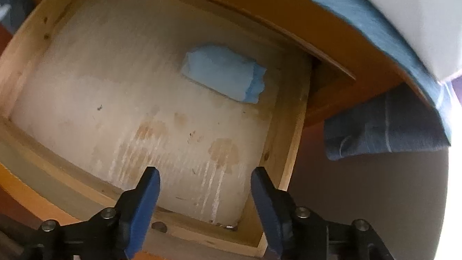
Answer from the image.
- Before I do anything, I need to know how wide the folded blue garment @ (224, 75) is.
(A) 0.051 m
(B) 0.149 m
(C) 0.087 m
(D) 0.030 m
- (A) 0.051 m
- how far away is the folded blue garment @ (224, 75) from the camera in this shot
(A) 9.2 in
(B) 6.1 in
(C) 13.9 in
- (A) 9.2 in
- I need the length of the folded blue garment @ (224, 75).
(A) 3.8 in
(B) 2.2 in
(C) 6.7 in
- (A) 3.8 in
